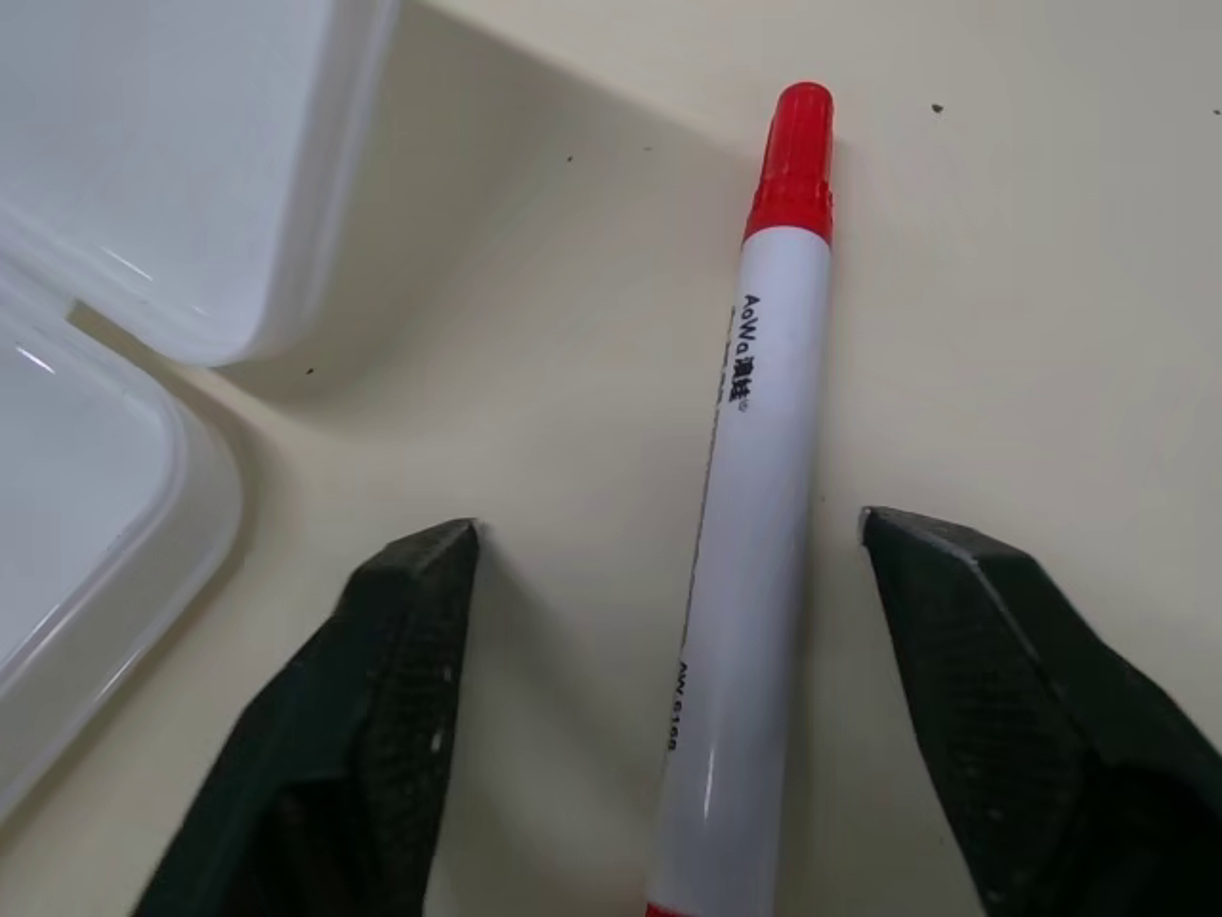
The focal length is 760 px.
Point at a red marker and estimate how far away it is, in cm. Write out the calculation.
Position in the image: (758, 518)
Opposite edges: (703, 496), (808, 508)
Span in pixels = √((808 − 703)² + (508 − 496)²) = 106 px
True span ≈ 1.4 cm
Distance from the camera = focal length × true span / span in pixels = 760 × 1.4 / 106 = 10.0 cm
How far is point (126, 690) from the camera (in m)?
0.098
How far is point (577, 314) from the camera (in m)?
0.118
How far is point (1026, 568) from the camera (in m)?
0.075
